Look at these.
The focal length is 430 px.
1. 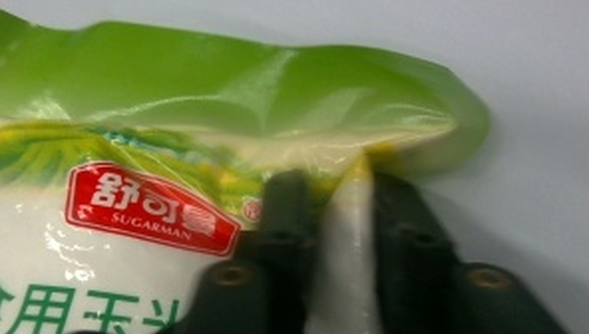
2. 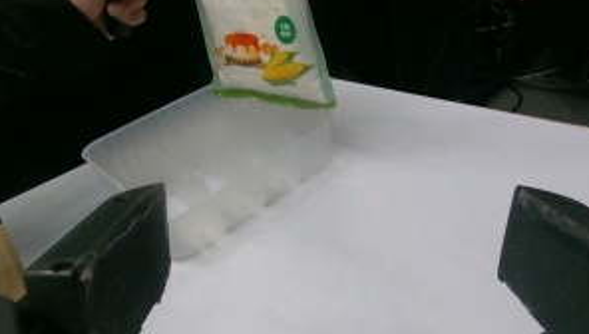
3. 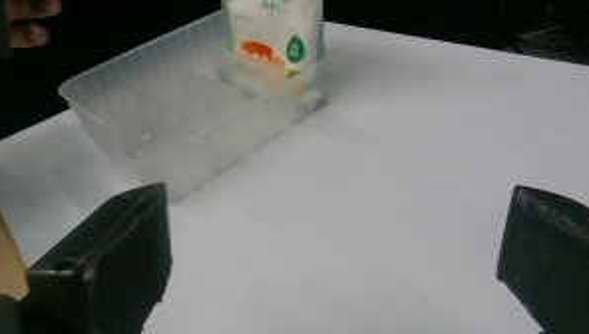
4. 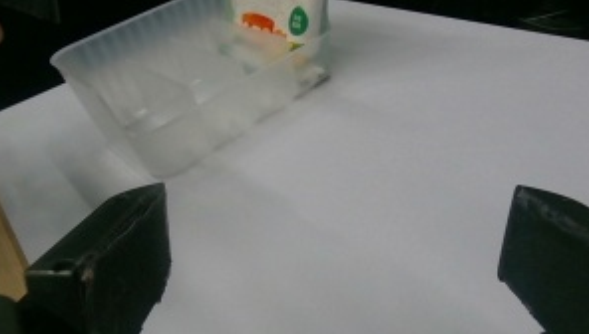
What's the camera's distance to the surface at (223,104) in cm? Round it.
37
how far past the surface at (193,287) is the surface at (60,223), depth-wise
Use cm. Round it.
8
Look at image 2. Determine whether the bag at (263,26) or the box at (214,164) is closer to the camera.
bag
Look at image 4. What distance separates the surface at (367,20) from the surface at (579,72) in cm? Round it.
26
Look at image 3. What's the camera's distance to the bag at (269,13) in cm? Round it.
44
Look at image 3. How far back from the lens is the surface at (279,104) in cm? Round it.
41
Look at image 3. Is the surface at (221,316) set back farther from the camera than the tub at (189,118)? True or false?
False
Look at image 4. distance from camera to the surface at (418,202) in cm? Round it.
30
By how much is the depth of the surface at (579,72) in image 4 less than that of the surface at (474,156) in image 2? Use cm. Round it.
6
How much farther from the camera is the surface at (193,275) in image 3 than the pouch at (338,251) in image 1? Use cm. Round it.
22
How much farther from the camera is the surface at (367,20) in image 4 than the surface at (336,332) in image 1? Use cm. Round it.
48
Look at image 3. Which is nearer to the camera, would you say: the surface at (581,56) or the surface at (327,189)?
surface at (327,189)
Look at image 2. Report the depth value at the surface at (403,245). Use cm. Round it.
36
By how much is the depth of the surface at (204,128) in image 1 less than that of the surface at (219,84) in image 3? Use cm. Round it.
31
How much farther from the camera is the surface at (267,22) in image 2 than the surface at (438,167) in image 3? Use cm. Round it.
8
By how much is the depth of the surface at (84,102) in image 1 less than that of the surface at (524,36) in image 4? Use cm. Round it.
35
